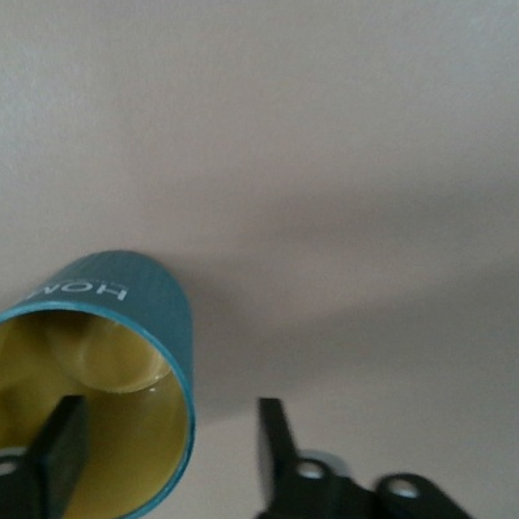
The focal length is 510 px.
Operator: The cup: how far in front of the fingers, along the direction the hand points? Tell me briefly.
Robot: About 0.090 metres along the axis.
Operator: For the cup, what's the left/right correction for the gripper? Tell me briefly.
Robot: Around 0.041 metres to the left.
